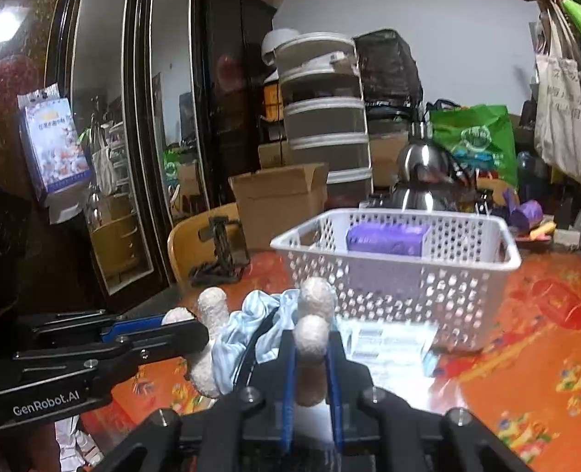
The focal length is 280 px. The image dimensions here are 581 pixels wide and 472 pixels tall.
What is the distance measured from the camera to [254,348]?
5.60 inches

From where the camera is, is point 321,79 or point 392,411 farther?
point 321,79

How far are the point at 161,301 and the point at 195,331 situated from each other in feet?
1.485

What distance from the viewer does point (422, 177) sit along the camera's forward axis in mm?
514

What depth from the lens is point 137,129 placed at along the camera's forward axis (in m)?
0.818

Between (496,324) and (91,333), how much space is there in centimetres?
44.1

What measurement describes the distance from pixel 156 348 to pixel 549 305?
50.7 cm

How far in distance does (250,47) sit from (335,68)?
2.902ft

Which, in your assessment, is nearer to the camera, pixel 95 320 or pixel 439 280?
pixel 95 320

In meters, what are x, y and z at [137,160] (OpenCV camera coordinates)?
(-0.524, -0.269, 0.844)

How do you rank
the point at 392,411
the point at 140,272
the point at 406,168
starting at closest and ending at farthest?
the point at 392,411, the point at 406,168, the point at 140,272

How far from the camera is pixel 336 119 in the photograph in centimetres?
69.1

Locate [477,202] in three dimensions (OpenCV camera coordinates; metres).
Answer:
(0.469, -0.098, 0.599)

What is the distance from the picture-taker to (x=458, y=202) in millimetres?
515

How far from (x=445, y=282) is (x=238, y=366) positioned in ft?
0.697

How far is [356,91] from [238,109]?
0.721m

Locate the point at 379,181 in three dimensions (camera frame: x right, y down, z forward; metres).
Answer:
(0.361, -0.228, 1.104)

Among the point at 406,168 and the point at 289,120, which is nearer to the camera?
the point at 406,168

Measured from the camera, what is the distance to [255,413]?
68mm

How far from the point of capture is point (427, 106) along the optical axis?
120.2 cm

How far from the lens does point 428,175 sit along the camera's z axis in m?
0.506

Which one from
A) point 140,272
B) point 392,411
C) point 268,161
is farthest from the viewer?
point 268,161

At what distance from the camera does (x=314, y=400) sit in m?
0.120
